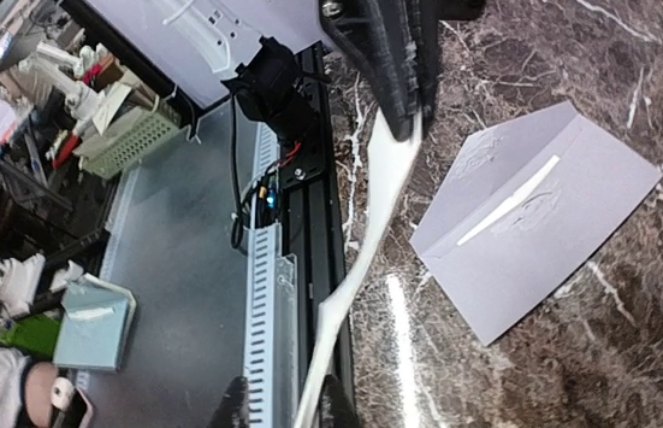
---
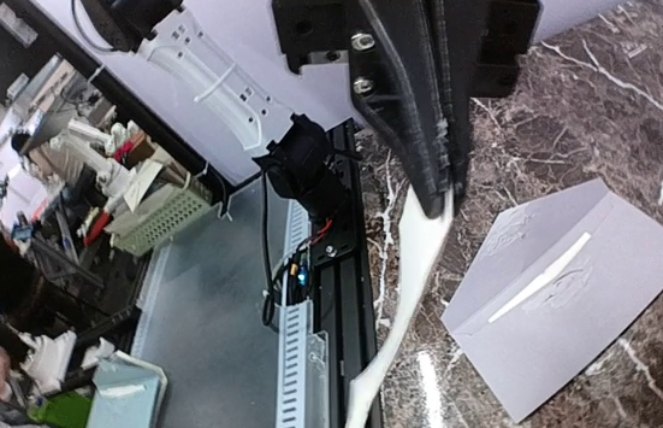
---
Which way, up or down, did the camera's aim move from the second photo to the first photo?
Down.
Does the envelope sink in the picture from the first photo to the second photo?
Yes.
